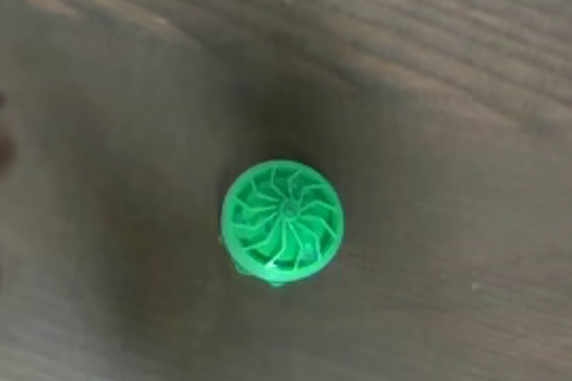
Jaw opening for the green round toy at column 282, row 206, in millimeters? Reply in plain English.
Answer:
50mm
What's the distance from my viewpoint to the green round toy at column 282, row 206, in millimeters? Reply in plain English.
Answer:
Estimated at 286mm.
